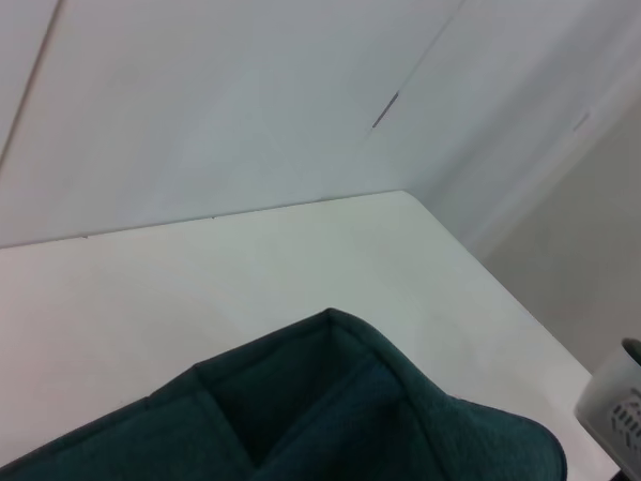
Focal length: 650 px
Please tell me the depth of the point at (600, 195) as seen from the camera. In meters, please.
It's 1.653 meters away.
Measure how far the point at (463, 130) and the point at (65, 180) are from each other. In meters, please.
Best guess: 0.581 meters.
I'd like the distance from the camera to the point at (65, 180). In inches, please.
Roughly 16.8 inches.
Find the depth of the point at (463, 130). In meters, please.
It's roughly 0.872 meters from the lens.
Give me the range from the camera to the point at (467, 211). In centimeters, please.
125.1 centimeters, roughly.
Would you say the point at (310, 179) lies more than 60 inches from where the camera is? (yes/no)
no
